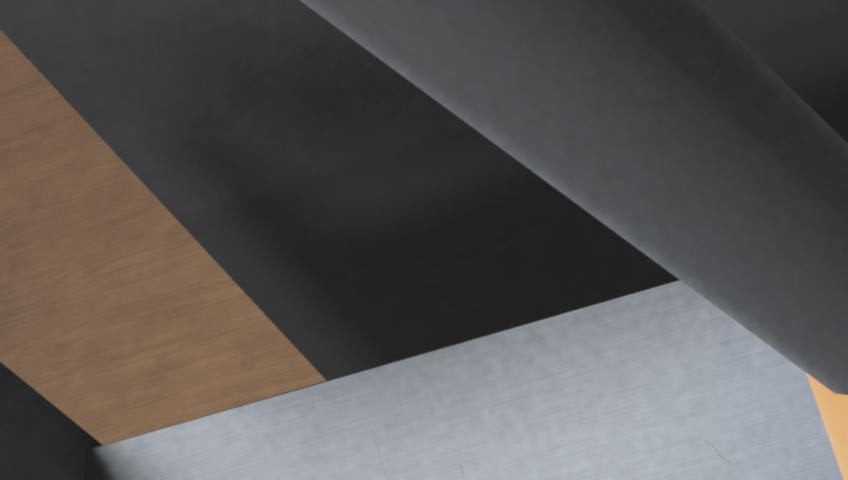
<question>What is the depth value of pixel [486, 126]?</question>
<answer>0.40 metres</answer>
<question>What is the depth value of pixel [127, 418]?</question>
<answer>2.02 metres</answer>
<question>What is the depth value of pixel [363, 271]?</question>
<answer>1.21 metres</answer>
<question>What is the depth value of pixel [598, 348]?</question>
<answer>0.80 metres</answer>
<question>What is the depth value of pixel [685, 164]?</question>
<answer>0.41 metres</answer>
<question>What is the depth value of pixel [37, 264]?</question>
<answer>2.22 metres</answer>
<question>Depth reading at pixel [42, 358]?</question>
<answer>2.13 metres</answer>
